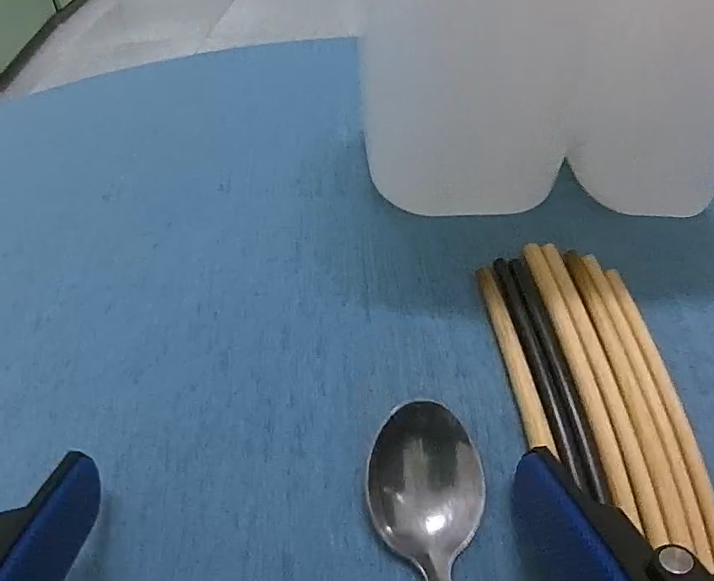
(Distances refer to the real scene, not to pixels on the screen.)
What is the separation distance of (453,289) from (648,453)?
7.3 centimetres

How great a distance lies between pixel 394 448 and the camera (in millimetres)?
117

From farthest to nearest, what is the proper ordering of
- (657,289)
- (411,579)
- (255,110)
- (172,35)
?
(172,35)
(255,110)
(657,289)
(411,579)

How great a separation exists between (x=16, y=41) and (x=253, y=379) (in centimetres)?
166.0

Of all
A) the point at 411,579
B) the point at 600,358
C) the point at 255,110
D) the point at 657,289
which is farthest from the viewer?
the point at 255,110

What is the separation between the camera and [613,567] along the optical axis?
0.230 ft

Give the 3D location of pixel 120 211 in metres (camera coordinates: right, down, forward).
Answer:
(-0.083, -0.028, 0.167)

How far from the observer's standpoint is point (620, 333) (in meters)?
0.137

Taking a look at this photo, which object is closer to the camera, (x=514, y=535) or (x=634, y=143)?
(x=514, y=535)

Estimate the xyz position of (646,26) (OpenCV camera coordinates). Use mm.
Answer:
(71, -63, 98)

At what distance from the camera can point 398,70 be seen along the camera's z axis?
4.63 inches

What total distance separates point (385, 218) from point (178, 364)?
0.257 ft

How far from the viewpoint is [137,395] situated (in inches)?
4.99

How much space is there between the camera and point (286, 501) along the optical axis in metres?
0.113

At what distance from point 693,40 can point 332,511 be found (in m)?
0.146

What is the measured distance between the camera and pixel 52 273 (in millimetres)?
151

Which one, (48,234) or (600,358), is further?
(48,234)

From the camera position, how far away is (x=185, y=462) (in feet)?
0.384

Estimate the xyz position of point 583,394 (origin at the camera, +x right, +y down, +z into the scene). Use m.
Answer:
(0.060, 0.027, 0.126)

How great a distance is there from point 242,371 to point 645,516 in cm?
11.2

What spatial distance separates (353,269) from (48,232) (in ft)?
0.362

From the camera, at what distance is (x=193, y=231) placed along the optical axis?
16.1 cm

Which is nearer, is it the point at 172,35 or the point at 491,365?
the point at 491,365
